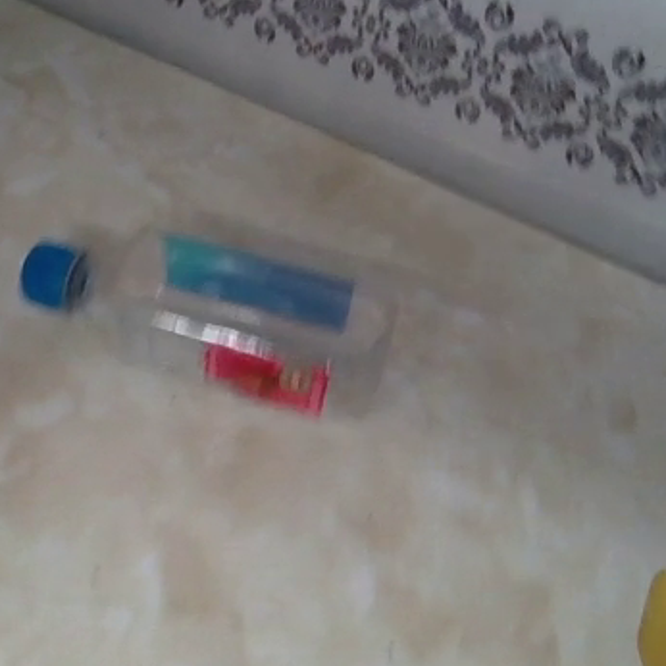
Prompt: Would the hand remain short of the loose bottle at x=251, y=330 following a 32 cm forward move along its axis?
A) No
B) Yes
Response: A) No

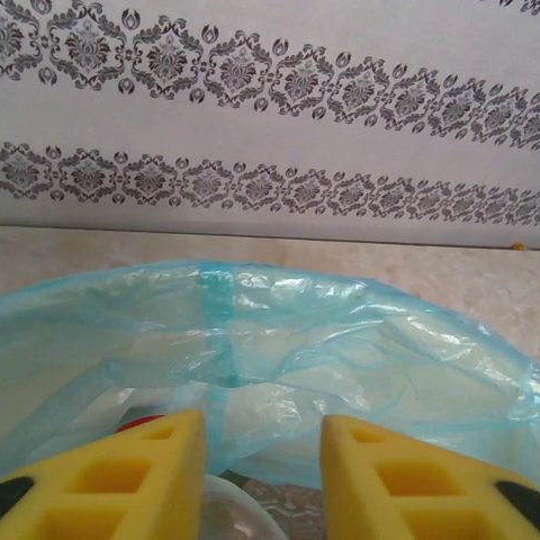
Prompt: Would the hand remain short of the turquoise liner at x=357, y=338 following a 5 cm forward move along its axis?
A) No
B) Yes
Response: B) Yes

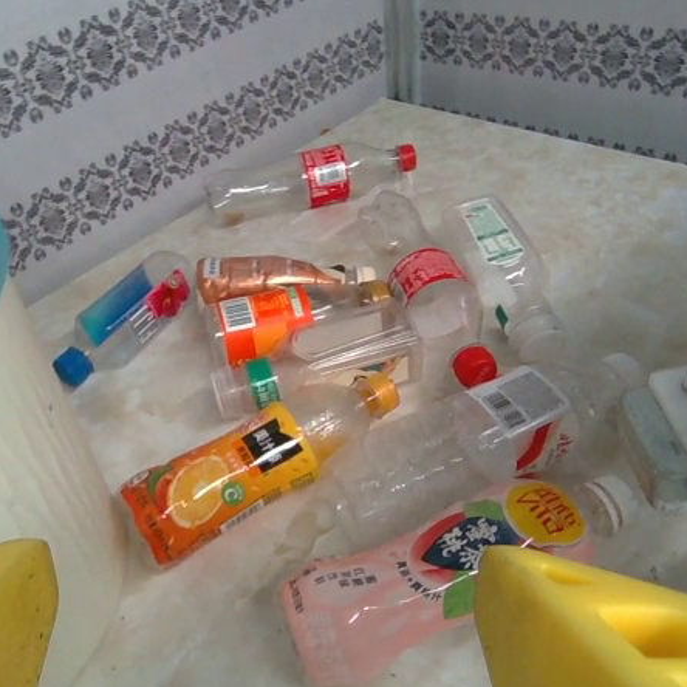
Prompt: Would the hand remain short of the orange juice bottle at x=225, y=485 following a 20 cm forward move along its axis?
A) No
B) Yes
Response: B) Yes

